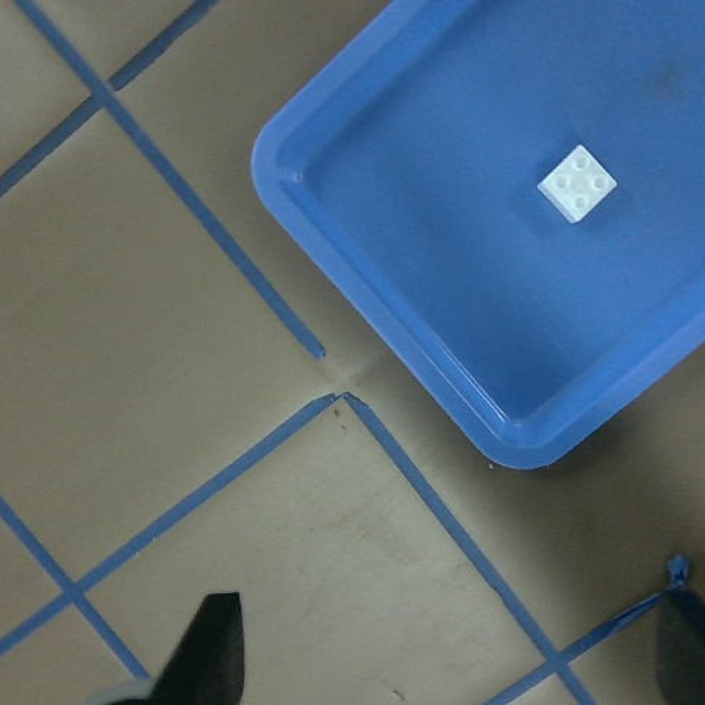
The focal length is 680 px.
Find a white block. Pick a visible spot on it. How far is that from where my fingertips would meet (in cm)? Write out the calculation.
Where the fingertips would meet: pixel (453, 599), depth ≈ 16.0 cm
White block: pixel (577, 184), depth ≈ 40.6 cm
Ahead = object depth - fingertip depth = 40.6 - 16.0 = 24.6 cm
Right of the fingertips ≈ 9.3 cm
Down from the fingertips ≈ -15.8 cm
Total distance = √(ahead² + right² + down²) = √(24.6² + 9.3² + (-15.8)²) = 30.7 cm
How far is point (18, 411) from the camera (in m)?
0.46
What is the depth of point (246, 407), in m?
0.45
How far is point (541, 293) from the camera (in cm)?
43.5
